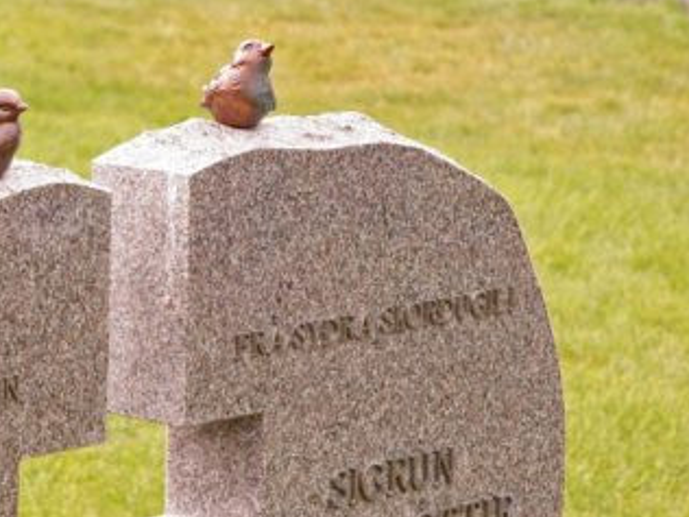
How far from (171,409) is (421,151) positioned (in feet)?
2.10

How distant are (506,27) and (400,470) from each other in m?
8.03

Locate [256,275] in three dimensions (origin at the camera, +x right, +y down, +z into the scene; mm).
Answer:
(-125, 25, 4344)

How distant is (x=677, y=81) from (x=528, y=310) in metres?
6.93

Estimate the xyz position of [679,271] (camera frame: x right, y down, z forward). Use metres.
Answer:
(0.97, 0.04, 9.01)

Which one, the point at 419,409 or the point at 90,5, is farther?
the point at 90,5

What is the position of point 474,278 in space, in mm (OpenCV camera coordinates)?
(200, 30, 4766)

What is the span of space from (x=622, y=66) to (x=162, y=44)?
70.4 inches

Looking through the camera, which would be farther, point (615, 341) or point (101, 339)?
point (615, 341)

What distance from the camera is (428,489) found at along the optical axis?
4722mm

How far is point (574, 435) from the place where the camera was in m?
7.32

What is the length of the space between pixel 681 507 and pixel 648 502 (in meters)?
0.07

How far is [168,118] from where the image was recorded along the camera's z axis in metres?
10.5

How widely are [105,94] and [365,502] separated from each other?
6.31 metres

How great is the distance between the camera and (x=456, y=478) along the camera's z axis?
15.7ft

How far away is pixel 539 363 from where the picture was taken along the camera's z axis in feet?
16.1

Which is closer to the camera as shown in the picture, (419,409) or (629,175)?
(419,409)

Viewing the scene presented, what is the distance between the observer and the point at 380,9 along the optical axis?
12.8 m

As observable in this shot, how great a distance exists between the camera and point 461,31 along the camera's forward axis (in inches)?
489

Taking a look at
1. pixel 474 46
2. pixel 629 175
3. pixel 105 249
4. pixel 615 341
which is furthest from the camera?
pixel 474 46

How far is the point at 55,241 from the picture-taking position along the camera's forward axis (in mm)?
4103

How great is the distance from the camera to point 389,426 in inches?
182

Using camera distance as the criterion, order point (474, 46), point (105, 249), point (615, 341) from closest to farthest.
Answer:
point (105, 249) < point (615, 341) < point (474, 46)
